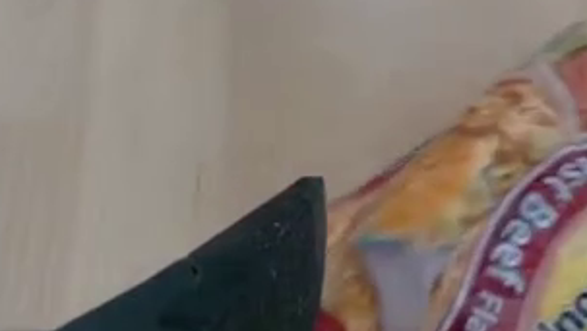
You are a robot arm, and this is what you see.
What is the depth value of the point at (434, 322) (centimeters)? 15.4 cm
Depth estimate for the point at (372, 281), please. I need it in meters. 0.163 m
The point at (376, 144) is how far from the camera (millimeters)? 209 mm
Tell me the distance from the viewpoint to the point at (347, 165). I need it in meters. 0.206 m
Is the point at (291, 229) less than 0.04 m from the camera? no
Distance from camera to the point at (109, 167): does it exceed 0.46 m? no
